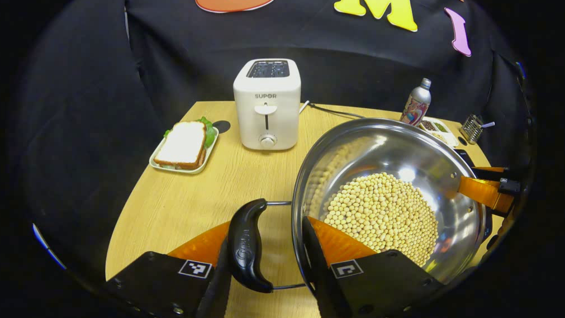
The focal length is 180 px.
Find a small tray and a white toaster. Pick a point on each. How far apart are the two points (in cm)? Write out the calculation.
Small tray: at (152, 163), depth: about 30.9 cm
White toaster: at (266, 85), depth: about 28.4 cm
Difference across the image: about 29.1 cm
Depth difference = 30.9 - 28.4 = 2.5 cm
Total distance = sqrt(difference across the image^2 + depth difference^2) = sqrt(29.1^2 + 2.5^2) = 29.2 cm
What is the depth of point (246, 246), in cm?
9.4
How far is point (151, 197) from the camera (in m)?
0.271
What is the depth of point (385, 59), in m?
0.483
